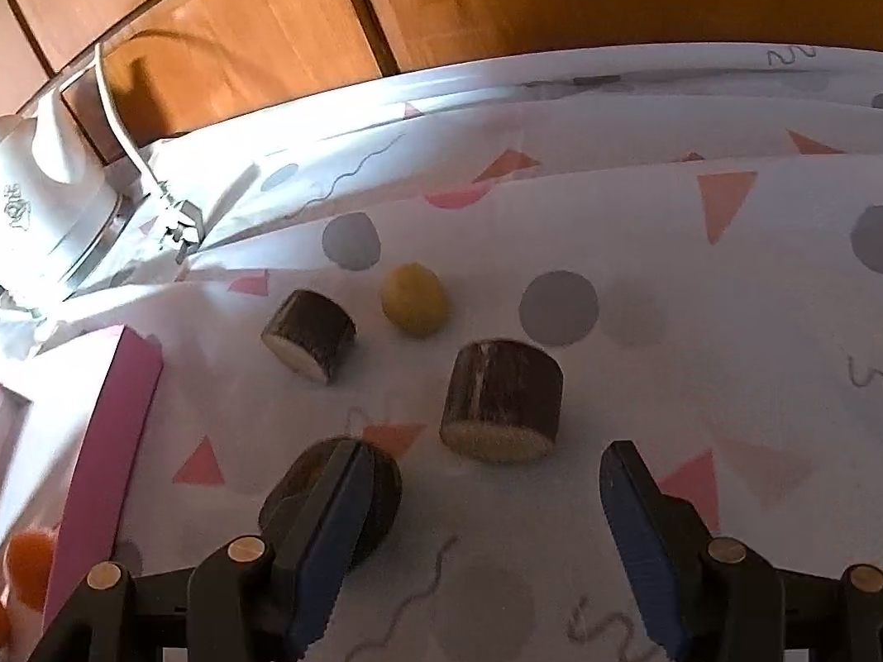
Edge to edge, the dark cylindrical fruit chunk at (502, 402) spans 33 mm.
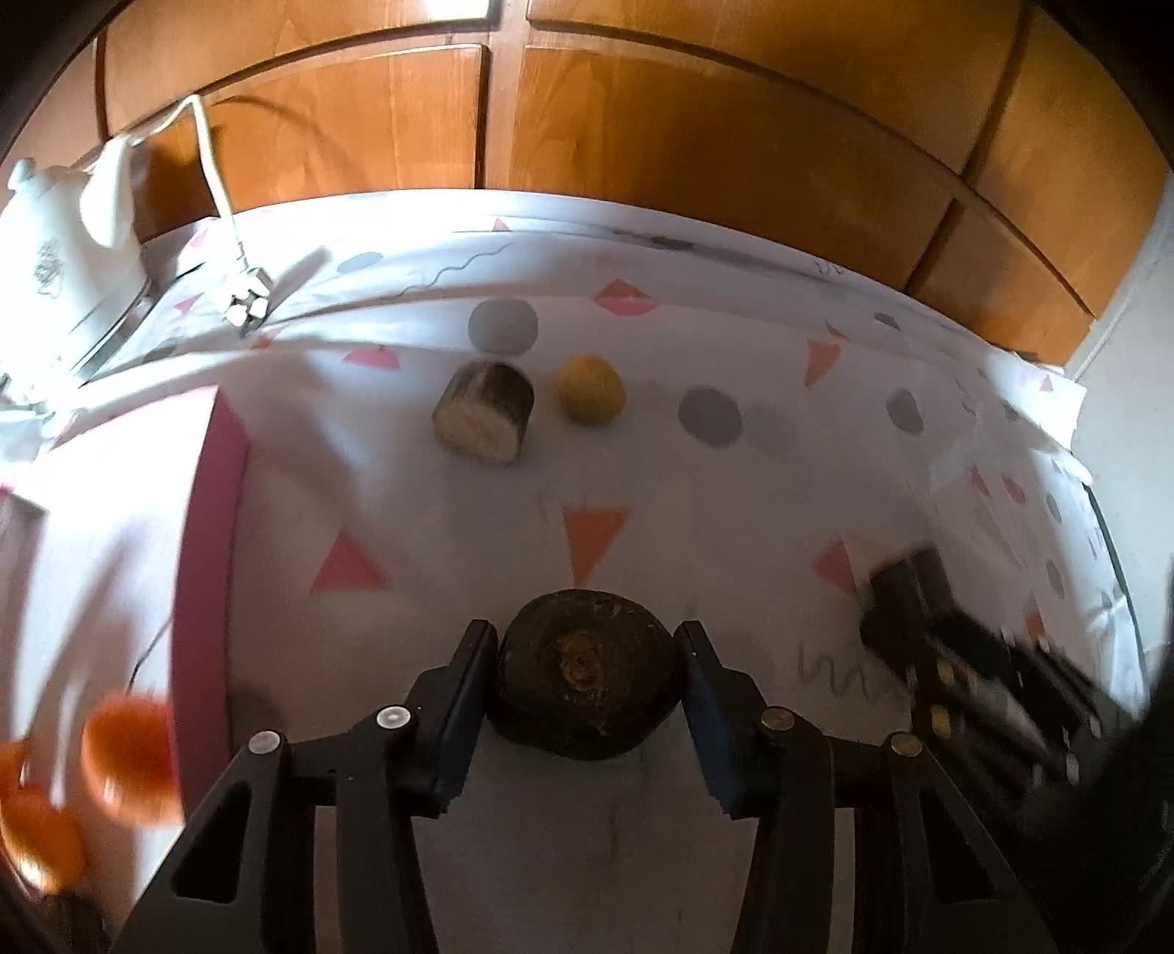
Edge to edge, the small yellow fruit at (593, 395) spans 26 mm.
